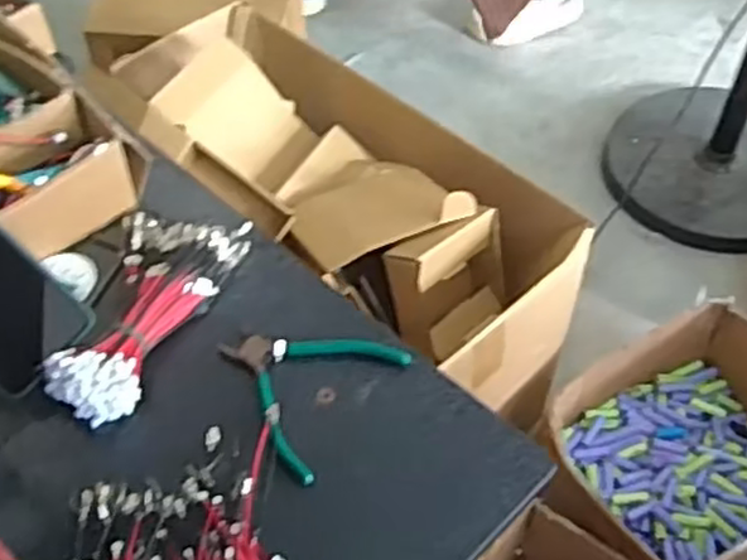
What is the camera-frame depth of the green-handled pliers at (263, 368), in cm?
56.5
